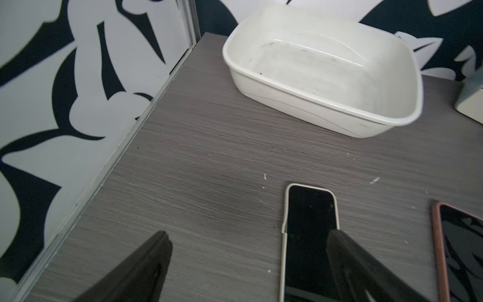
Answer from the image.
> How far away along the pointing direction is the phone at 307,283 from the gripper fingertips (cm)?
5.0
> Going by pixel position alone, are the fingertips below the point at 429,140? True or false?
true
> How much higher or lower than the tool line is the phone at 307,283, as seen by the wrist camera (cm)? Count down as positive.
14.5
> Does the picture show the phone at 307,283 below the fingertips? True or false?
true
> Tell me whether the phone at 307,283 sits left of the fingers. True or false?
false
